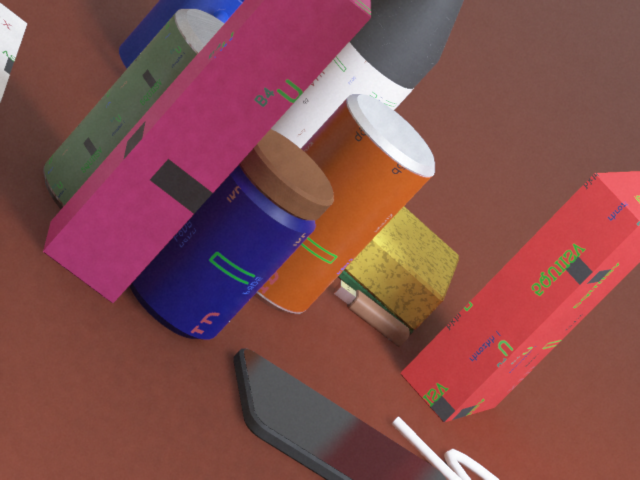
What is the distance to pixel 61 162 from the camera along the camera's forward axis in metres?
1.30

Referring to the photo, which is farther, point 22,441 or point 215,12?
point 215,12

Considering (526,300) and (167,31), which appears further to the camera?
(526,300)

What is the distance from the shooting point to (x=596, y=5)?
2757mm

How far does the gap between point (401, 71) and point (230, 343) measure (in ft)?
0.80

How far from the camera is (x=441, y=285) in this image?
1.53 meters

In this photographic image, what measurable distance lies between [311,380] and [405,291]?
165mm

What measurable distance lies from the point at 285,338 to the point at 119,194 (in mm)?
191

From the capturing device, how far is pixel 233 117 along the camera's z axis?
1.22 metres

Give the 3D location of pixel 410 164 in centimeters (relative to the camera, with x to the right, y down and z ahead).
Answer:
(5.1, -4.2, 136.7)

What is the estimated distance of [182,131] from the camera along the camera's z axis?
3.996ft

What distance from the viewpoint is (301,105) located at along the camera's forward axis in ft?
4.92

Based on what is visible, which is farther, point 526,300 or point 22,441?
point 526,300

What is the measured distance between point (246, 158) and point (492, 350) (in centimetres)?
26.0

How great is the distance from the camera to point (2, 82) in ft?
4.52

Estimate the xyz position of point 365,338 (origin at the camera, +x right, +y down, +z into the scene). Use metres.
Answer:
(0.028, 0.060, 1.474)

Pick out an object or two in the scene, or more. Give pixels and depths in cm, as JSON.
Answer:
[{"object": "box", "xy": [533, 300], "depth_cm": 143.2}, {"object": "jar", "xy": [235, 240], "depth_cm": 125.5}]

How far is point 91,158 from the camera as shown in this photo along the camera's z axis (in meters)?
1.29
